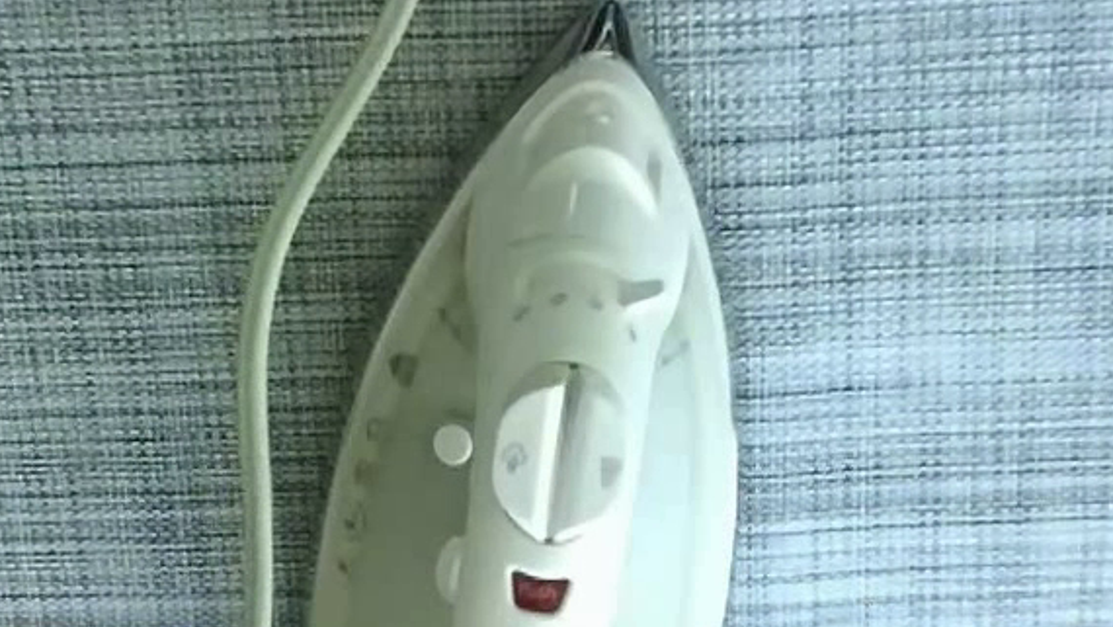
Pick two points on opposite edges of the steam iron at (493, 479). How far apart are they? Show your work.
True span ≈ 10.4 cm
Edges: (339, 450), (732, 525)
Apparent span = sqrt((732 - 339)^2 + (525 - 450)^2) = 400 px
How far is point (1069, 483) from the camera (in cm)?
40.4
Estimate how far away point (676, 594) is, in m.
0.369
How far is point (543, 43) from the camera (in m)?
0.380
